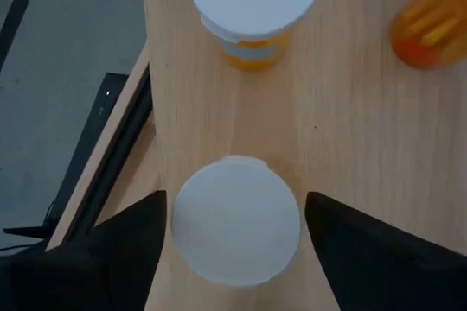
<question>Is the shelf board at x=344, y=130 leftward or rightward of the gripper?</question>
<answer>Right</answer>
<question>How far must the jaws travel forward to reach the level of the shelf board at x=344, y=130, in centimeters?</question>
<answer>About 5.1 cm</answer>
